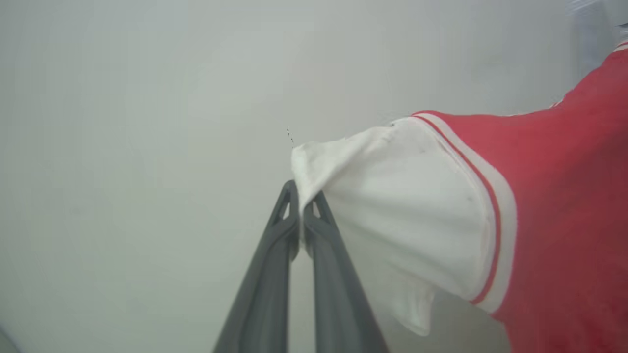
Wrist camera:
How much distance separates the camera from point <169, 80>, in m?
0.389 m
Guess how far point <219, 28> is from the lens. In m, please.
0.399 m
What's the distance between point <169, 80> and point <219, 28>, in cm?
12.1 cm
